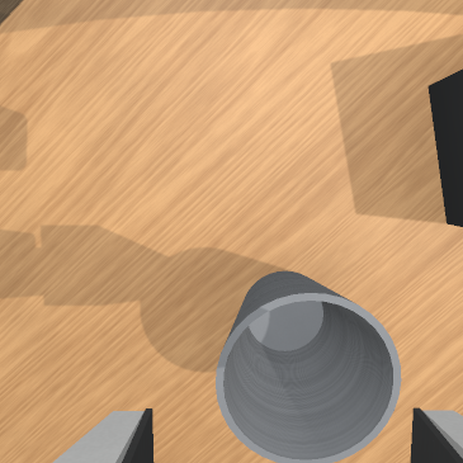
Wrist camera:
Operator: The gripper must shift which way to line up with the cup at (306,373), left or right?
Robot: right
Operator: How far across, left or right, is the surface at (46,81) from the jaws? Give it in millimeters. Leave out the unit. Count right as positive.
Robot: -113
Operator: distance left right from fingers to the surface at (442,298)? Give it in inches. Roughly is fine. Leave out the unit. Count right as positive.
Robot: 4
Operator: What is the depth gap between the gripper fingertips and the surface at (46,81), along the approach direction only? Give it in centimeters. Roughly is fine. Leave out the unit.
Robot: 13
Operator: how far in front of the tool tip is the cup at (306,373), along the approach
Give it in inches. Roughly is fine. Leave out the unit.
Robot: 4
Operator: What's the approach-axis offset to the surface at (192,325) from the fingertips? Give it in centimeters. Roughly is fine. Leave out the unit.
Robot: 13
